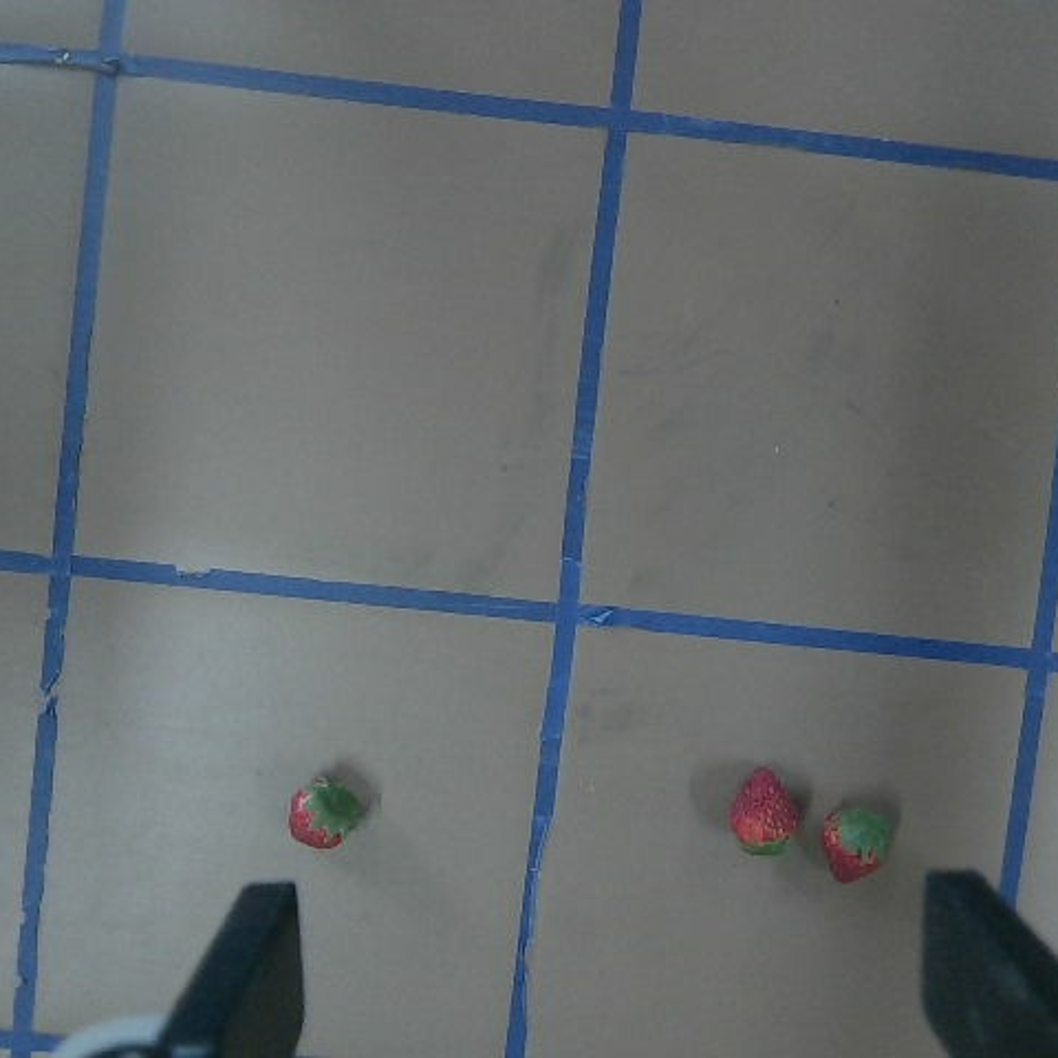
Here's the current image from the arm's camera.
Q1. Please report the distance between the lens and the small red strawberry at (761, 814). (in m)
A1. 0.482 m.

Q2. How wide should I open the fingers to get around the small red strawberry at (761, 814) (m)?
A2. 0.033 m.

